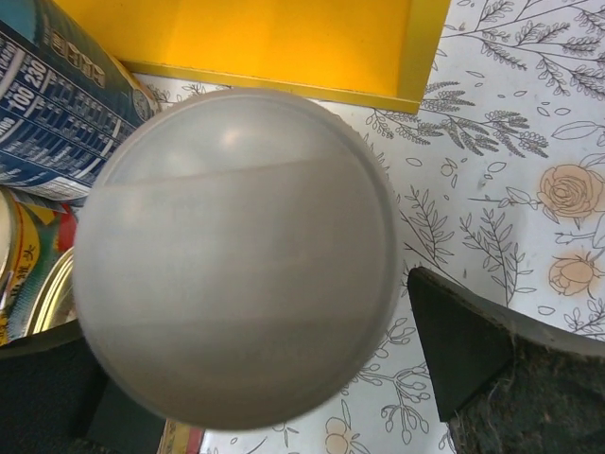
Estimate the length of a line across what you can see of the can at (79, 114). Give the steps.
Physical span: about 8.7 cm
Endpoints: (79, 27), (79, 203)
Apparent span = 203 - 27 = 176 px
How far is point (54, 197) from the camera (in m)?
0.187
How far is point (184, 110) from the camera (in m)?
0.076
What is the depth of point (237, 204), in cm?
7.3
